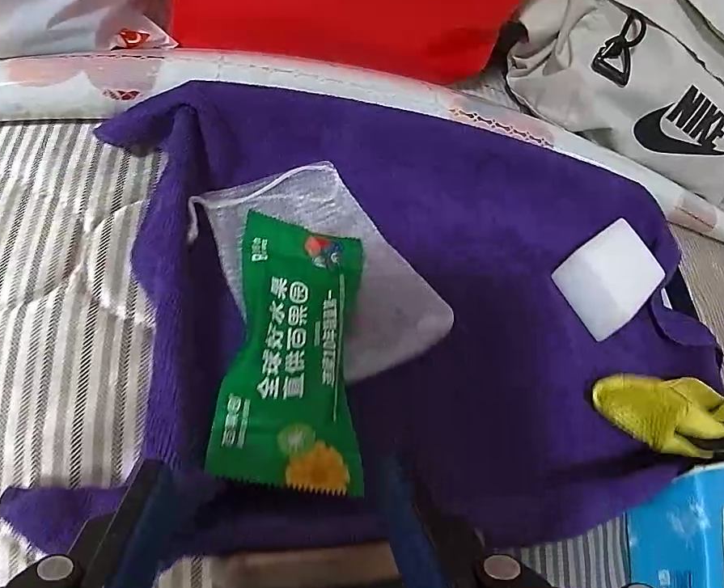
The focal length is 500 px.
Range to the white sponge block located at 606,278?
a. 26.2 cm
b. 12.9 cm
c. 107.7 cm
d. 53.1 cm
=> a. 26.2 cm
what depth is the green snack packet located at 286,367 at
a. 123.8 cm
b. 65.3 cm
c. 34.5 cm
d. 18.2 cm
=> d. 18.2 cm
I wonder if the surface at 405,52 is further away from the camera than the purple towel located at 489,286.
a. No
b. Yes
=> b. Yes
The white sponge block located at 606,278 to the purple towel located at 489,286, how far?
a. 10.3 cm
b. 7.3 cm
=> b. 7.3 cm
